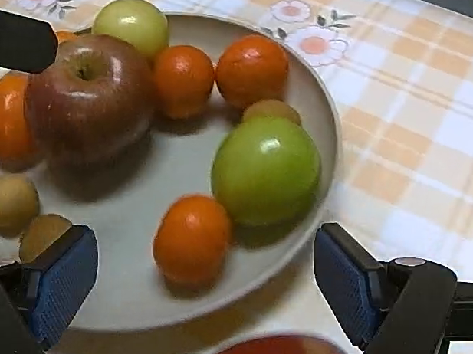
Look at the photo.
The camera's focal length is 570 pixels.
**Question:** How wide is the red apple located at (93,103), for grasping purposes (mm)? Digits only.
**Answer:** 59

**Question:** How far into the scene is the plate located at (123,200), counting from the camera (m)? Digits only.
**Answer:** 0.275

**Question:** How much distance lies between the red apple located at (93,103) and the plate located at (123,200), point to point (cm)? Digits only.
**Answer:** 5.4

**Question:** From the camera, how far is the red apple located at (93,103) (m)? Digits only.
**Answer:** 0.252

